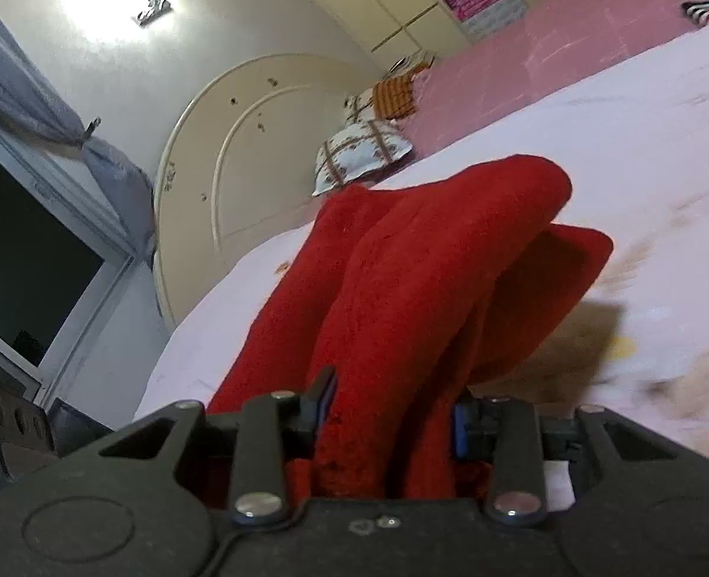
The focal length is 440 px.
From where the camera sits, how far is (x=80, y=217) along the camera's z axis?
1.24 m

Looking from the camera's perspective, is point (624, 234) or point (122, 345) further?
point (122, 345)

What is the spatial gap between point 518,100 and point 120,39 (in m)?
1.50

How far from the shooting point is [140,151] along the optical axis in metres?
1.37

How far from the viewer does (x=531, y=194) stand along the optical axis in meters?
0.12

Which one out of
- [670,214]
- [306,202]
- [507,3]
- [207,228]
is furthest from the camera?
[507,3]

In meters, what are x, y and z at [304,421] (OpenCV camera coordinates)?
(-0.012, 0.031, 0.099)

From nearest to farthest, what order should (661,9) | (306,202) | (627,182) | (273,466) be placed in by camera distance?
(273,466)
(627,182)
(661,9)
(306,202)

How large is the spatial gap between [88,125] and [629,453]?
5.379 ft

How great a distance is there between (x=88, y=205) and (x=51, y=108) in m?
0.35

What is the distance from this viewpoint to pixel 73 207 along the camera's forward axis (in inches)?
47.90

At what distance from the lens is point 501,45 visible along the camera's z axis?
4.934 ft

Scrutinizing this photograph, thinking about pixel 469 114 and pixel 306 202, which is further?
pixel 306 202

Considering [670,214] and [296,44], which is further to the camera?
[296,44]

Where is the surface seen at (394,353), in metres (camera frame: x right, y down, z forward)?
(0.010, 0.016, 0.106)

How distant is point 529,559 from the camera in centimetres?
4.5

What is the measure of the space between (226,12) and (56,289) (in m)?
1.49

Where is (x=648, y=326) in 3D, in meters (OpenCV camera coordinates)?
(0.162, 0.023, 0.203)

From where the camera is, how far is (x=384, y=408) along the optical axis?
0.10m

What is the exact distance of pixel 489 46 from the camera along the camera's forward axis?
158.5cm

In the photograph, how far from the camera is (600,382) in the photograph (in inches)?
8.21

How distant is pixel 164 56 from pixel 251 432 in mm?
1888

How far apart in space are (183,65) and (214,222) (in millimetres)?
739
